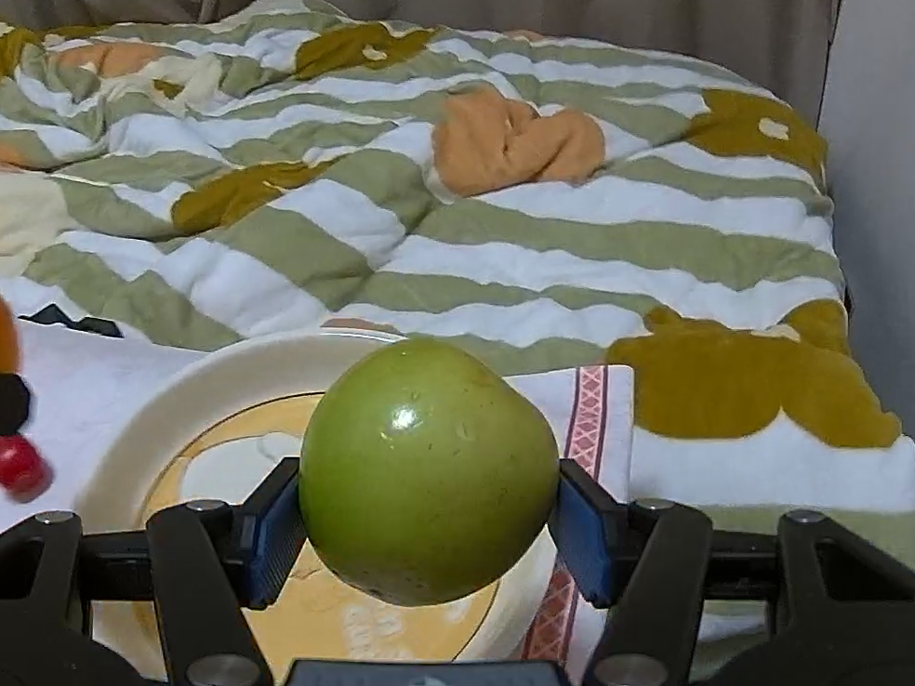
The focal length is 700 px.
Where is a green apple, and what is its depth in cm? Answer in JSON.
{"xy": [427, 464], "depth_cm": 11.6}
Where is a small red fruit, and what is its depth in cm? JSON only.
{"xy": [14, 459], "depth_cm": 30.0}
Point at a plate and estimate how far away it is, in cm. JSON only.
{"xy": [216, 430], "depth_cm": 32.7}
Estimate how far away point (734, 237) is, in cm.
70.1
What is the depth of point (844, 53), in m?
0.95
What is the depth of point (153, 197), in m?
0.82
